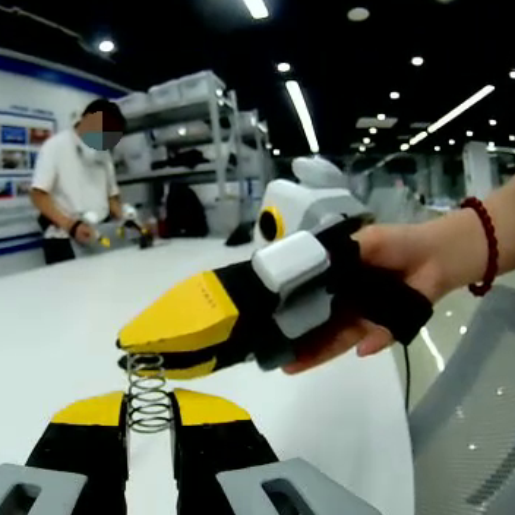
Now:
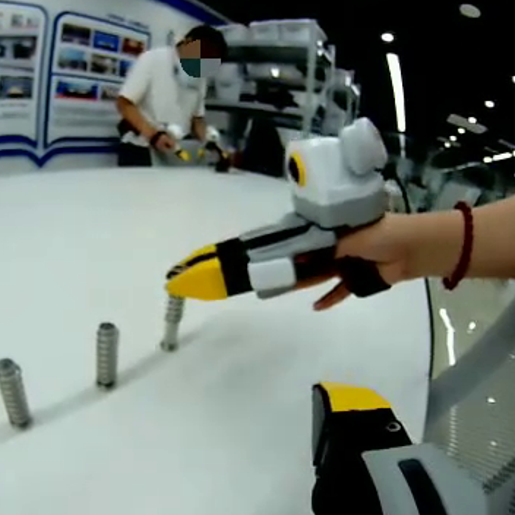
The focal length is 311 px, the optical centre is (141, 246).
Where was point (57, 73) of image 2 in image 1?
out of view
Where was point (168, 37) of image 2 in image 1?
[72, 119]
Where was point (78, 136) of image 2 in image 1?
[1, 237]
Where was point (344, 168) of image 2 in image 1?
moved
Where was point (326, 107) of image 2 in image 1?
[237, 152]
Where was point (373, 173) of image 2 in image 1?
moved
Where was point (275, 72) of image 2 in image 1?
[182, 131]
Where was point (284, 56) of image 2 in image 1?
[187, 114]
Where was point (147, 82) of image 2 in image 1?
[54, 169]
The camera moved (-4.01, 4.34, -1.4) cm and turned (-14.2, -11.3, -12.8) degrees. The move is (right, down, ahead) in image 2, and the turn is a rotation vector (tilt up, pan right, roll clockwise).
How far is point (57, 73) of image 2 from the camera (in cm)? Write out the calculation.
Match in image 1: out of view, so can't triangulate
Estimated depth ≈ 202.0 cm
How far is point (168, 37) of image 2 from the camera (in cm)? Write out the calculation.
Match in image 1: (72, 119)
Lens distortion: too large to triangulate
Estimated depth ≈ 251.7 cm
